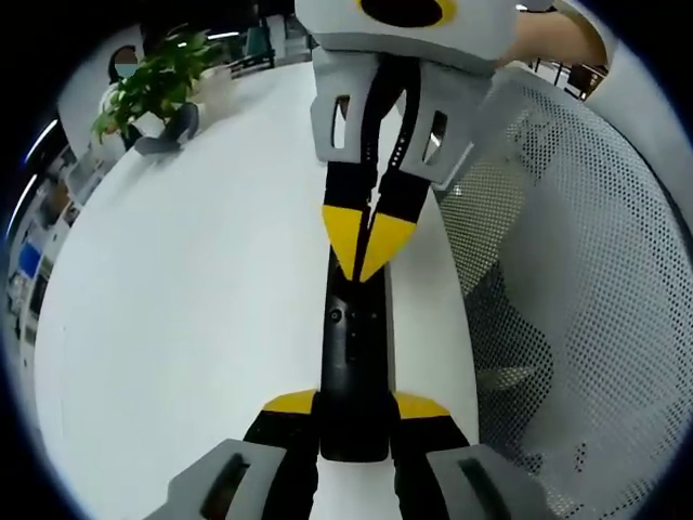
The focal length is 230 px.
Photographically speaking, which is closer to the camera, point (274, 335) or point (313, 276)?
point (274, 335)

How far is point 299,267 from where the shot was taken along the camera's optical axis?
0.17 metres

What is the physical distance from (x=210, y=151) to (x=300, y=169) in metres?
0.22

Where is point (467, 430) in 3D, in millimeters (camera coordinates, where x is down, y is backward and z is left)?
(98, -112, -70)

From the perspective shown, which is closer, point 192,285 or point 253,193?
point 192,285

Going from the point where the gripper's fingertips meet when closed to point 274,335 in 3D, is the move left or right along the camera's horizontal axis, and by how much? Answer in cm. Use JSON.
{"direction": "left", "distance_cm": 5.5}

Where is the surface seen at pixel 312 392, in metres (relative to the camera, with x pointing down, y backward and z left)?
(0.055, -0.100, 0.022)

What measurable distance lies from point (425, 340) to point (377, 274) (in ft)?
0.18

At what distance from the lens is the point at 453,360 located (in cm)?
13.6

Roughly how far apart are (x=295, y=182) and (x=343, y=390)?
20.4 cm

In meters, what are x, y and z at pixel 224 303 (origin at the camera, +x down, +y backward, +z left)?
(0.020, -0.157, 0.105)

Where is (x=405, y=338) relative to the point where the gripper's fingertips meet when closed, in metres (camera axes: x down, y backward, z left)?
(-0.011, -0.020, -0.034)

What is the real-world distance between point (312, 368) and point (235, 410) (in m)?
0.06

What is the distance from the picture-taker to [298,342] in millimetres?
144

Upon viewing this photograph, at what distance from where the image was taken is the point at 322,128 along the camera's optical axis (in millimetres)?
95

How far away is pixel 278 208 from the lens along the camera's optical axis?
204 mm

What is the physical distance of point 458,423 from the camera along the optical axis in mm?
115

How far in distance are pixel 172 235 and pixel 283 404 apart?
236mm

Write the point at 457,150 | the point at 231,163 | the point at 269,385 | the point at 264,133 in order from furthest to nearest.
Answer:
1. the point at 264,133
2. the point at 231,163
3. the point at 269,385
4. the point at 457,150

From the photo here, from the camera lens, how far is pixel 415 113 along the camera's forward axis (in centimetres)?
8.7

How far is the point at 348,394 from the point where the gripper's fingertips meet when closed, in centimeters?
1.7

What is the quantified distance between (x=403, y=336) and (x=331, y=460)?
3.69 inches

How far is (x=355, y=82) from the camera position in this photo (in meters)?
0.08

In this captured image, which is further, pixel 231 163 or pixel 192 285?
pixel 231 163

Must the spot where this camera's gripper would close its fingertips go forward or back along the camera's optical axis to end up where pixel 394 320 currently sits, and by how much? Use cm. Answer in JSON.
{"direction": "forward", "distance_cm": 2.6}

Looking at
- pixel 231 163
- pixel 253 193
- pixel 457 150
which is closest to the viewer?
pixel 457 150

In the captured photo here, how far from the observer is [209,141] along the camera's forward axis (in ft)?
1.03
